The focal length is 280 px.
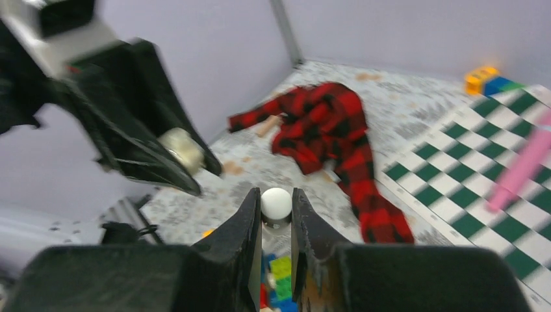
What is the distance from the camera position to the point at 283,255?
0.50 m

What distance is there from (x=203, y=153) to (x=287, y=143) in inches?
15.47

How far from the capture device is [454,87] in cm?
64.2

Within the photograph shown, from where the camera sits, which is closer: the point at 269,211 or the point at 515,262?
the point at 269,211

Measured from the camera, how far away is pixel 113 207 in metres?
0.78

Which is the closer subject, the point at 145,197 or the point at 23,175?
the point at 23,175

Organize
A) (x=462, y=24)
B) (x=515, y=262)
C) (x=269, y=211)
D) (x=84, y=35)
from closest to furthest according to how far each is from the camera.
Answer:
(x=269, y=211), (x=84, y=35), (x=515, y=262), (x=462, y=24)

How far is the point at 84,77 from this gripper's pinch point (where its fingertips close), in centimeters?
15.7

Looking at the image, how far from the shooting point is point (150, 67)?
224 mm

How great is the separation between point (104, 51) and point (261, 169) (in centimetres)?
48.4

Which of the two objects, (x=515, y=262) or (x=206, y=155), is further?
(x=515, y=262)

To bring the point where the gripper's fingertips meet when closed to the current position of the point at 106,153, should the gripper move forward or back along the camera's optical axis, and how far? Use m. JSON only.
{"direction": "forward", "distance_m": 0.082}

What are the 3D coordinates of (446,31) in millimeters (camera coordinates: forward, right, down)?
(608, 368, -279)

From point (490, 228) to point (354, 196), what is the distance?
0.20 metres

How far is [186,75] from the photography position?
2.603ft

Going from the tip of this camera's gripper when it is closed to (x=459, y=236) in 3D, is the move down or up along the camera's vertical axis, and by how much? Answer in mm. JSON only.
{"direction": "down", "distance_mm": 100}

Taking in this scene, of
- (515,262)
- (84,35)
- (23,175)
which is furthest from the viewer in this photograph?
(23,175)

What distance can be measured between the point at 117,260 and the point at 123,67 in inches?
9.02

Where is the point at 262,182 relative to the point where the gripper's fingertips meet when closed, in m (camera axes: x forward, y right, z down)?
(0.500, -0.036, 0.035)

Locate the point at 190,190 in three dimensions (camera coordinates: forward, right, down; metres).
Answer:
(0.227, -0.071, 0.025)

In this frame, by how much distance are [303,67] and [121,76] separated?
794mm

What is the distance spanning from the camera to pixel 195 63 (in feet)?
2.63

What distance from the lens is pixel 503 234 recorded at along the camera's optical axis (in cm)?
40.6

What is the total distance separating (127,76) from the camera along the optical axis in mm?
225

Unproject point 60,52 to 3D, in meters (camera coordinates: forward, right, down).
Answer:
(0.195, -0.153, -0.075)

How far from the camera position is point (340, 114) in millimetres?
502

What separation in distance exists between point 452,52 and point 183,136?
2.157 ft
